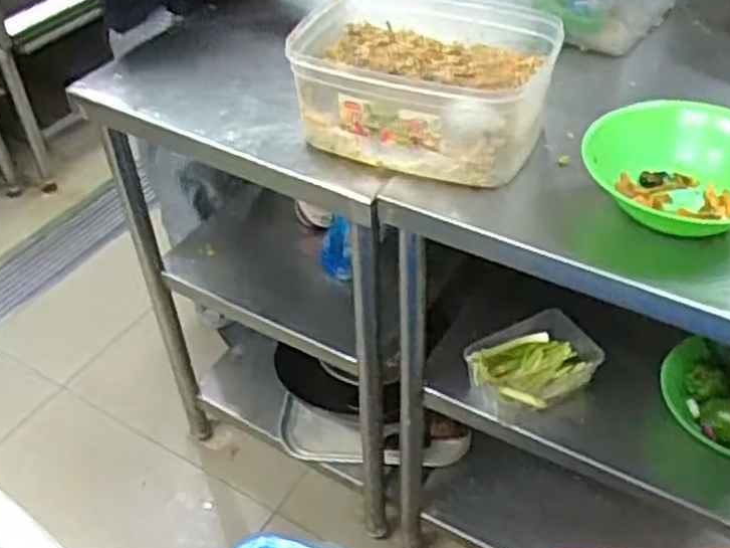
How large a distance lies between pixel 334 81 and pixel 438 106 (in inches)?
4.71

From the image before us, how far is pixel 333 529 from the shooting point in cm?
151.4

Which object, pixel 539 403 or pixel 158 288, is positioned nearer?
pixel 539 403

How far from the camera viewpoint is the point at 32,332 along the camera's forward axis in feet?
5.59

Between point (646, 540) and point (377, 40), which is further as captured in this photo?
point (646, 540)

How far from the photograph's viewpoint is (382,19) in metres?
1.03

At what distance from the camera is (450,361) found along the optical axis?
46.09 inches

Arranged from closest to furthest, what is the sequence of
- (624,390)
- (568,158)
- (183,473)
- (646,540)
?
(568,158) → (624,390) → (646,540) → (183,473)

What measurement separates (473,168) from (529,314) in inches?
13.01

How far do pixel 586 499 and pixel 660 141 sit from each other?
2.334 ft

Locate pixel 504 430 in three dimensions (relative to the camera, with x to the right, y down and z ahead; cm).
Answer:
(19.5, 21.9, 111.1)

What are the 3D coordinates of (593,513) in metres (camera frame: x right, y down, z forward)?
(0.385, 0.401, 1.333)

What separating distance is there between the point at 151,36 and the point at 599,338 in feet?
2.64

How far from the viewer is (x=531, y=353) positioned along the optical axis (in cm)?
112.3

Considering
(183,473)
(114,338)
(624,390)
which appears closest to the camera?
(624,390)

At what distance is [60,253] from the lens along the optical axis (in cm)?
224.8

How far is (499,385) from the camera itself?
1.06 m

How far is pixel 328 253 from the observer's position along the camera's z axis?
4.507ft

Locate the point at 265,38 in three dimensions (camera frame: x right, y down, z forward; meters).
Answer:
(-0.139, -0.328, 1.117)

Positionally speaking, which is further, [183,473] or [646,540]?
[183,473]

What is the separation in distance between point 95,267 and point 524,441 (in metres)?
1.05

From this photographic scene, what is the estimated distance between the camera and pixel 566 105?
106.1cm

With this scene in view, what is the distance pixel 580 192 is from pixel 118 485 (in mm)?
1043
